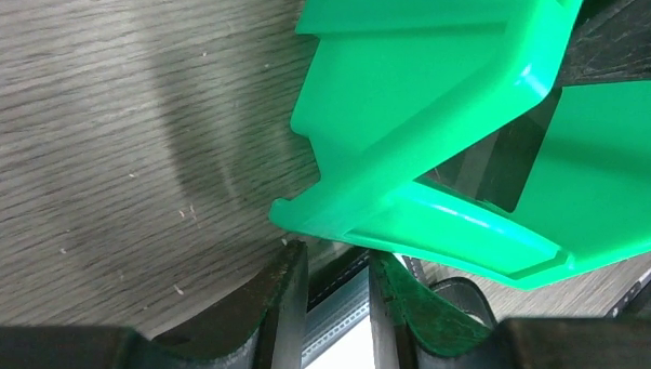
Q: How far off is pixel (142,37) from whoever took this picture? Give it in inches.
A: 4 in.
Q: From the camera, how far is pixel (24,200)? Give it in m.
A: 0.11 m.
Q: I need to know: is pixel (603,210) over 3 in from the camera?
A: Yes.
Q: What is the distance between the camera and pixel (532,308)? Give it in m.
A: 0.25 m.
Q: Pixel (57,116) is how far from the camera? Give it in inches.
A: 4 in.
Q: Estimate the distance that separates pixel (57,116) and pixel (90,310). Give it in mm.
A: 49 mm.
